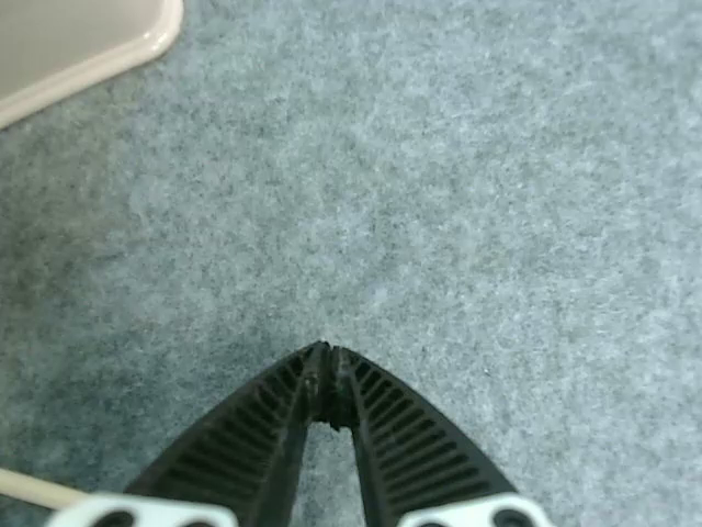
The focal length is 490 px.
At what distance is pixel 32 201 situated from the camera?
0.491 feet

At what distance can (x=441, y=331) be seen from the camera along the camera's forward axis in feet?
0.46

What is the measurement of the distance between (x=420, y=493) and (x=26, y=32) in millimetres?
148

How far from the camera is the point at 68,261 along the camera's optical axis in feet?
0.48

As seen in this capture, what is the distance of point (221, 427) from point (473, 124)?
11.0 centimetres

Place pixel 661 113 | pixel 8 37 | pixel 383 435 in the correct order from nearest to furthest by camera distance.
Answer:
pixel 383 435 < pixel 8 37 < pixel 661 113

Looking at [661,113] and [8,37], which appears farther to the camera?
[661,113]

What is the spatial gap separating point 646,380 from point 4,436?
179 mm

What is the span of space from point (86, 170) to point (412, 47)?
0.11 m

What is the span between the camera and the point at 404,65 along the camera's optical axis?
15.4cm

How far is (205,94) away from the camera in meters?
0.15

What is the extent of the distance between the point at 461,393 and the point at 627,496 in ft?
0.17

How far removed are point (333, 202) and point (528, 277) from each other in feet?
0.20

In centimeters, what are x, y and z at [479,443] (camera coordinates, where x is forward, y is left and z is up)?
(13.5, -3.2, -4.9)

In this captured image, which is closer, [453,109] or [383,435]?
[383,435]

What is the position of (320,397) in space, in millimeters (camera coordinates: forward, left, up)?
(116, 10, -31)

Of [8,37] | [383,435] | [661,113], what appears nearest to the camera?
[383,435]

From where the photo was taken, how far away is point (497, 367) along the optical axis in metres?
0.14

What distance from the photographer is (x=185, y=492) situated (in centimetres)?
7.9

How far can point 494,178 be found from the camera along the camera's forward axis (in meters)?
0.15

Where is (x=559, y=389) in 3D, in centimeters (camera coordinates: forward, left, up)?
(13.7, -5.4, -3.4)

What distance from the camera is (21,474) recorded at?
5.30 inches

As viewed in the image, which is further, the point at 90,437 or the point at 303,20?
the point at 303,20
